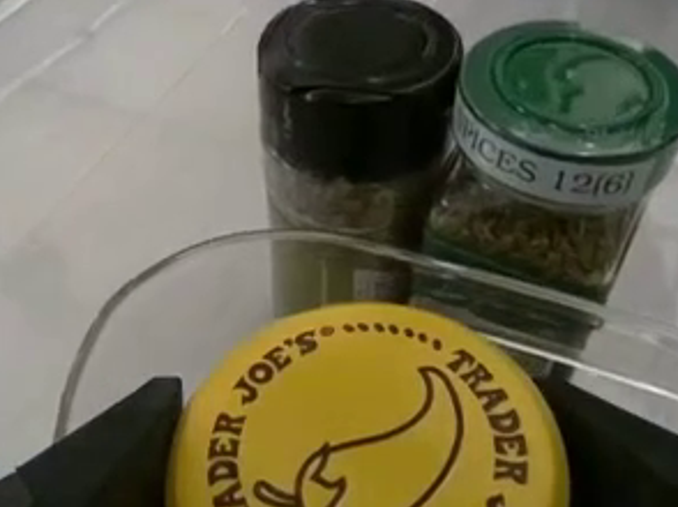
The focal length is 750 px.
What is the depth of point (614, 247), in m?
0.15
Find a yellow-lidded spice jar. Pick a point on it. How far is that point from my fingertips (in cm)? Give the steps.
Where the fingertips would meet: at (359, 411), depth ≈ 11.0 cm
Yellow-lidded spice jar: at (367, 473), depth ≈ 8.4 cm
Ahead = object depth - fingertip depth = 8.4 - 11.0 = -2.6 cm
Right of the fingertips ≈ -0.1 cm
Down from the fingertips ≈ 0.3 cm
Total distance = √(ahead² + right² + down²) = √((-2.6)² + (-0.1)² + 0.3²) = 2.6 cm
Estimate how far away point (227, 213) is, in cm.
27.2
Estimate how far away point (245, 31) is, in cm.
35.0
